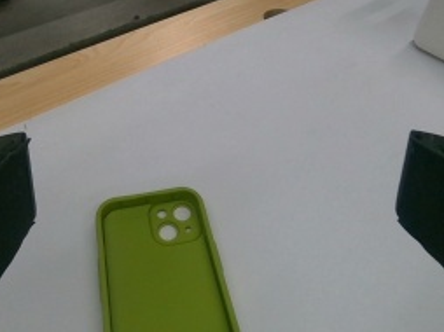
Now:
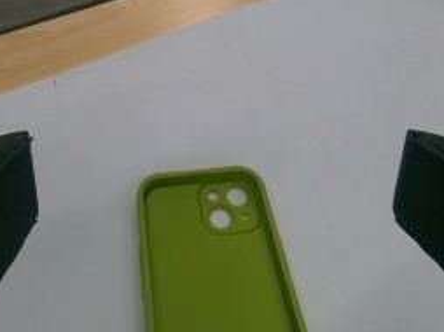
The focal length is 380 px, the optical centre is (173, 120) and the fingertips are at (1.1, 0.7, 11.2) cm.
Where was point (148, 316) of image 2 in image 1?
[105, 317]
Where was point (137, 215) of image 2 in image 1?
[96, 234]
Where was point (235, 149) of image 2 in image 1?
[183, 174]
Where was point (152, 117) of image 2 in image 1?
[111, 151]
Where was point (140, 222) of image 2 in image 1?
[99, 240]
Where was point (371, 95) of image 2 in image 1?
[301, 120]
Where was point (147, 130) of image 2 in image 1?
[106, 162]
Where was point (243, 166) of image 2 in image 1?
[187, 187]
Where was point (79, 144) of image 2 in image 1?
[47, 178]
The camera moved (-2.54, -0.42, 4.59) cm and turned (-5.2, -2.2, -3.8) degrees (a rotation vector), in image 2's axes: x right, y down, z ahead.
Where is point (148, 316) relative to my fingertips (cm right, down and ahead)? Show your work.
In image 1: (105, 317)
Lens distortion: small
With the camera's turn undone = (105, 317) rotated by (5.2, 2.2, 3.8) degrees = (111, 270)
Shift in y = 270 - 316 = -46 px
Pixels from centre = 270 - 120 = 150 px
Depth = (focal length * move down - pixels from centre * move ahead) / shift = (380 * (-0.42) - 150 * 4.59) / (-46) = (-159.6 - 688.5) / (-46) = -848.1 / (-46) = 18.4 cm
Right of the camera = (x - centre x) * depth / focal length = (148 - 173) * 18.4 / 380 = -1.2 cm
Down from the camera = (y - centre y) * depth / focal length = (316 - 120) * 18.4 / 380 = 9.5 cm
From the fingertips = (right, down, depth) - fingertips = (-1.2, 9.5, 18.4) - (1.1, 0.7, 11.2) = (-2.3, 8.8, 7.2) cm
Is that point where the fingertips would close? no
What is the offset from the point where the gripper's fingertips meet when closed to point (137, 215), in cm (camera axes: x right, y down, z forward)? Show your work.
In image 1: (96, 234)
Lens distortion: small
With the camera's turn undone = (96, 234) rotated by (5.2, 2.2, 3.8) degrees = (107, 192)
Shift in x = 107 - 137 = -30 px
Pixels from centre = 107 - 173 = -66 px
Depth = (focal length * move right - pixels from centre * move ahead) / shift = (380 * (-2.54) - (-66) * 4.59) / (-30) = (-965.2 - (-302.94)) / (-30) = -662.26 / (-30) = 22.1 cm
Right of the camera = (x - centre x) * depth / focal length = (137 - 173) * 22.1 / 380 = -2.1 cm
Down from the camera = (y - centre y) * depth / focal length = (215 - 120) * 22.1 / 380 = 5.5 cm
From the fingertips = (right, down, depth) - fingertips = (-2.1, 5.5, 22.1) - (1.1, 0.7, 11.2) = (-3.2, 4.8, 10.9) cm
Is that point where the fingertips would close? no
